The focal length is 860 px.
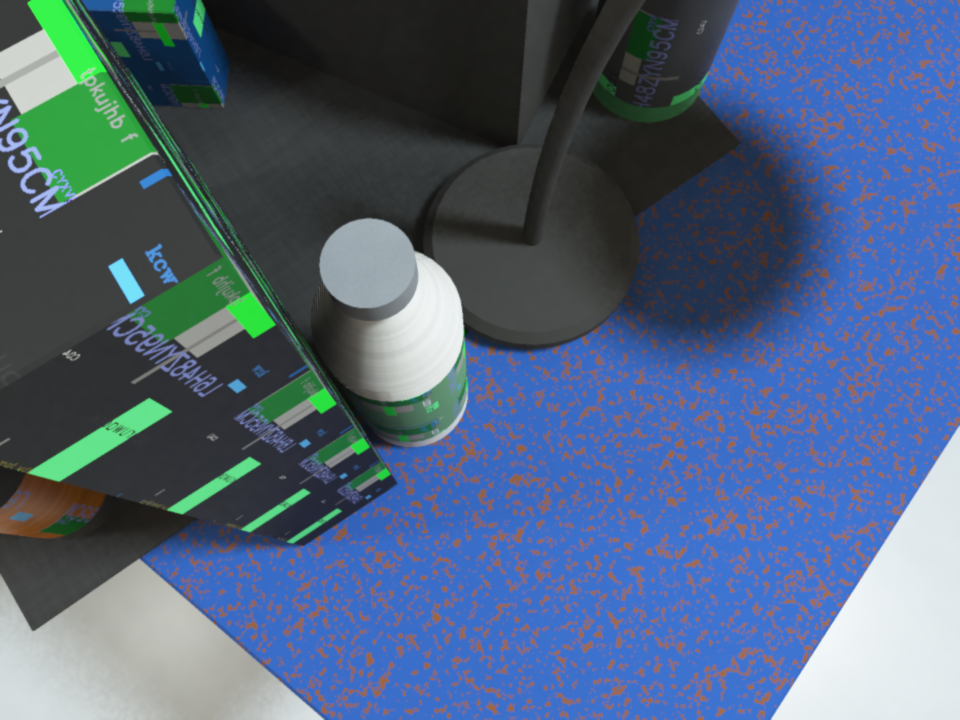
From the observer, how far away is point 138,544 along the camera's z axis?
1.378 ft

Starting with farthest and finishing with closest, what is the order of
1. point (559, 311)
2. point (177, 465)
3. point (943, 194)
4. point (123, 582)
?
point (123, 582), point (943, 194), point (559, 311), point (177, 465)

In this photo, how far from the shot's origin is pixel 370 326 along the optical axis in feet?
0.93

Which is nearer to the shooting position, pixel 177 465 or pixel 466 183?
pixel 177 465

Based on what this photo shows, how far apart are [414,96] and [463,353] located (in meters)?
0.19

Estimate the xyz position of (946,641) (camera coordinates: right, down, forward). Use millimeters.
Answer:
(643, 388, 1180)

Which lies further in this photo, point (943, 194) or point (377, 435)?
point (943, 194)

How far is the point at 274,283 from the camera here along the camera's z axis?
0.46 m

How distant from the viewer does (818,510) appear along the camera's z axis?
42.5 centimetres

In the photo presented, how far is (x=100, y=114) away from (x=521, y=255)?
12.10 inches

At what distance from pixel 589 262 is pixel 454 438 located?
11.4 cm

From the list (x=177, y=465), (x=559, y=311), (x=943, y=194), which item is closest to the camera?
(x=177, y=465)

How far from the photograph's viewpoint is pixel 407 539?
0.42m

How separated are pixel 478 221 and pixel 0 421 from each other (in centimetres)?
32.4

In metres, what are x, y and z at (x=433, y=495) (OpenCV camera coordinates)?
(-0.023, 0.068, 0.428)

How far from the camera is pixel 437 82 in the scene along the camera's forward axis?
0.45 meters

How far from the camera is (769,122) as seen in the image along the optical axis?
48.2cm

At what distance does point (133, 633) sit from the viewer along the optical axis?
1.19 meters

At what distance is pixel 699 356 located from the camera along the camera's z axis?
0.45 meters

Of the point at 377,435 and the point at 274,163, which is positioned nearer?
the point at 377,435

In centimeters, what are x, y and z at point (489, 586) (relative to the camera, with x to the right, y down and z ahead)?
(0.5, 11.0, 41.6)

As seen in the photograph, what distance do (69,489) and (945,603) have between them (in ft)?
3.93

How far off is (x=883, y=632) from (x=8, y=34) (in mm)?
1291
